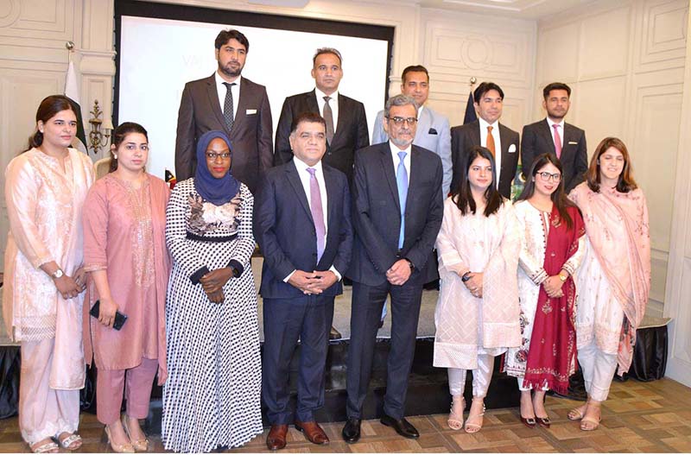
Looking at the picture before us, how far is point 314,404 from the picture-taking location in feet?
10.4

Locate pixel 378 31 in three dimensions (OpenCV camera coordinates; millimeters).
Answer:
(374, -2207, 6883)

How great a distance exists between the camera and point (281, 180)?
299 cm

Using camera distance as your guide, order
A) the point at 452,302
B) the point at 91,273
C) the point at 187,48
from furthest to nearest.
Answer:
the point at 187,48
the point at 452,302
the point at 91,273

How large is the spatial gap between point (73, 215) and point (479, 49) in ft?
18.4

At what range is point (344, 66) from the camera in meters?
6.84

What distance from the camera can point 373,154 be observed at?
3.20 metres

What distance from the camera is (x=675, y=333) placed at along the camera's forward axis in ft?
14.9

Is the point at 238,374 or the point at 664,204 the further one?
the point at 664,204

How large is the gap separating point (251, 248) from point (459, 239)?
115 cm

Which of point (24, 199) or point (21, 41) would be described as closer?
point (24, 199)

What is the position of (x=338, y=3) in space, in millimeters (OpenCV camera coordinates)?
(-80, -2433, 6625)

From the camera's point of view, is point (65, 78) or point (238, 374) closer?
point (238, 374)

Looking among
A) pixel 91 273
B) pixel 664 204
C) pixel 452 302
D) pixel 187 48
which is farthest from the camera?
pixel 187 48

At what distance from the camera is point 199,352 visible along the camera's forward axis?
288cm

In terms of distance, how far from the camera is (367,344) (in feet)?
10.6

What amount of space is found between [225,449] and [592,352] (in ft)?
7.25

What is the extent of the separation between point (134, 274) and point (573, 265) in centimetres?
236

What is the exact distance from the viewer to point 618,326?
3564mm

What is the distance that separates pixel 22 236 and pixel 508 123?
19.5 feet

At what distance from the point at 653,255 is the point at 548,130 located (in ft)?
6.29

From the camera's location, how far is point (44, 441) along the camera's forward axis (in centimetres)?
295

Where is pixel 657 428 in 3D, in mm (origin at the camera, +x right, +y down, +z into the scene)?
(1856, 1196, 3635)
